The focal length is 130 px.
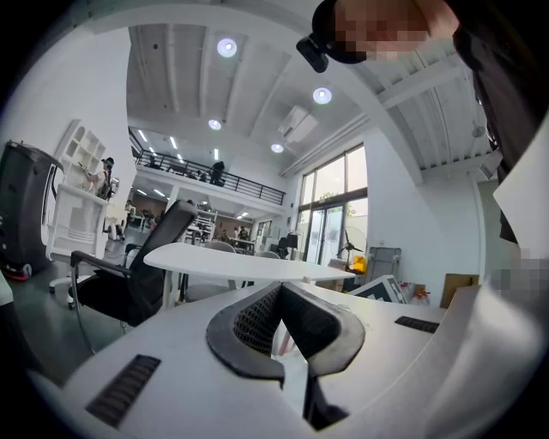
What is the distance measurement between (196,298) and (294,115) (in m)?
5.042

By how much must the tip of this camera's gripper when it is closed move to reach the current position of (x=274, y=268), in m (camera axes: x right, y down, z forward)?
(-0.022, 0.230, 0.582)

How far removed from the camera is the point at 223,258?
2.263ft

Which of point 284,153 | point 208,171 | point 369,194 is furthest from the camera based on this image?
point 284,153

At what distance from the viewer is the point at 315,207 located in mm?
4899

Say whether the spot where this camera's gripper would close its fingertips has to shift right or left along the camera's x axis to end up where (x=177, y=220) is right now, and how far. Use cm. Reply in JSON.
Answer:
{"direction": "left", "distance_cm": 47.0}

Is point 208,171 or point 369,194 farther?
point 208,171

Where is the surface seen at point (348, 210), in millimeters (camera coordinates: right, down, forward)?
(2143, -221, 3564)

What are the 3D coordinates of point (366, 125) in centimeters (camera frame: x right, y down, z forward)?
(277.3, -285.0, 300.9)

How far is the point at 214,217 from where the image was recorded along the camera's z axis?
5.329 meters

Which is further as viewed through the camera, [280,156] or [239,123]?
[280,156]

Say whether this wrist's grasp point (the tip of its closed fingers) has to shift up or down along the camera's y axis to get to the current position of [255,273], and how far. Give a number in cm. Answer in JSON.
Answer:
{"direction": "down", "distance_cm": 18.3}

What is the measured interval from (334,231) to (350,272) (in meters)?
1.584

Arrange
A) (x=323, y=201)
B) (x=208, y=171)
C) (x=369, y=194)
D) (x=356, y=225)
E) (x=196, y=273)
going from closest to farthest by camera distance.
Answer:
1. (x=196, y=273)
2. (x=369, y=194)
3. (x=356, y=225)
4. (x=323, y=201)
5. (x=208, y=171)

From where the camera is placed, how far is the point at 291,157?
617.8 centimetres

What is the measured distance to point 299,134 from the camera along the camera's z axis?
14.353ft

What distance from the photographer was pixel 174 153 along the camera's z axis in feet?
16.117

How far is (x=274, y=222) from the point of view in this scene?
6219mm

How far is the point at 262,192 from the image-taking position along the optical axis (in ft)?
20.014

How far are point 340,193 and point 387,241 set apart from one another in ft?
7.171

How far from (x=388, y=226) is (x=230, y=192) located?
5458 mm

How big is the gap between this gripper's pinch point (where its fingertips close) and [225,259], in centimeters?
65.7

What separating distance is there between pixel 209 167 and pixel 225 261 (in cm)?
596.5

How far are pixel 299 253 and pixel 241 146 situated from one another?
18.179 feet

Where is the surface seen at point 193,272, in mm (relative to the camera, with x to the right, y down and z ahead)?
(-267, 175, 357)

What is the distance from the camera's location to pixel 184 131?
4.490 m
